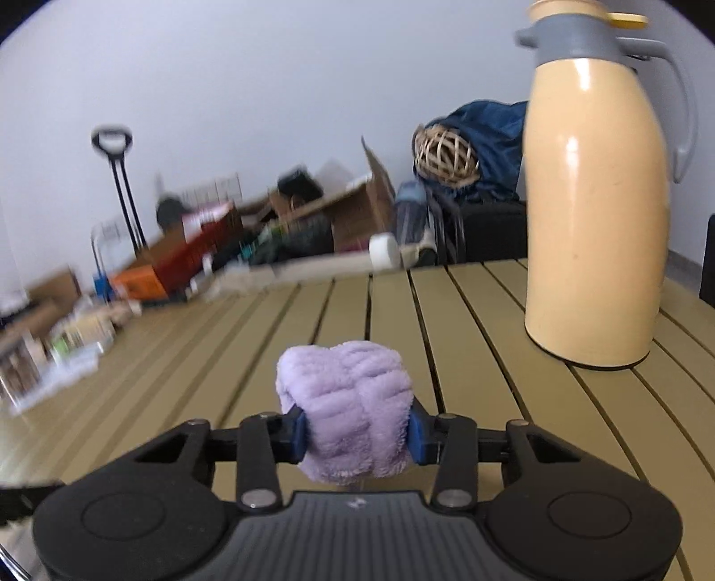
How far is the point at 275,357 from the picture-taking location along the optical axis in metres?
0.347

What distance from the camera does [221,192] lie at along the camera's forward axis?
1.036 m

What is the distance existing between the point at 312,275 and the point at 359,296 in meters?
0.144

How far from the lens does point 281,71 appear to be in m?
0.847

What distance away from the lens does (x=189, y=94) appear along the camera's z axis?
86.7 centimetres

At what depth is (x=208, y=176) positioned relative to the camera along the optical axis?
3.311ft

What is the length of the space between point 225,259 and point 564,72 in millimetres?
702

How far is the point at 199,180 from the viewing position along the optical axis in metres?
1.015

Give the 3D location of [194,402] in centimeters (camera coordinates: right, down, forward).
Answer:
(-16.3, 8.0, 29.4)

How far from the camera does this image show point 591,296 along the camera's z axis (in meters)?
0.215

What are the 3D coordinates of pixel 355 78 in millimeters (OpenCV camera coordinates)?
(-12, -778, 858)

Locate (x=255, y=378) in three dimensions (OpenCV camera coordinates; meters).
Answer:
(-0.104, 0.057, 0.318)

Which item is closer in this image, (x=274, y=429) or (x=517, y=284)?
(x=274, y=429)

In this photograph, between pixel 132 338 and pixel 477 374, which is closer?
pixel 477 374

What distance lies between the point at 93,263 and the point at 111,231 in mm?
203

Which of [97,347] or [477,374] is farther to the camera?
[97,347]

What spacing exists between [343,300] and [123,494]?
1.372 feet

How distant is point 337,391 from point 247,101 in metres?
1.149

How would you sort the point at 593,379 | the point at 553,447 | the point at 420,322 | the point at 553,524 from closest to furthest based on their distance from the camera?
1. the point at 553,524
2. the point at 553,447
3. the point at 593,379
4. the point at 420,322

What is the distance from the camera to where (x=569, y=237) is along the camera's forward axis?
0.214 metres

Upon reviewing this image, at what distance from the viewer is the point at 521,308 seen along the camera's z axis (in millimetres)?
354

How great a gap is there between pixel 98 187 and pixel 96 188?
0.049 feet

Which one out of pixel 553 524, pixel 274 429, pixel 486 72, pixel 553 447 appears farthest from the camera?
pixel 486 72
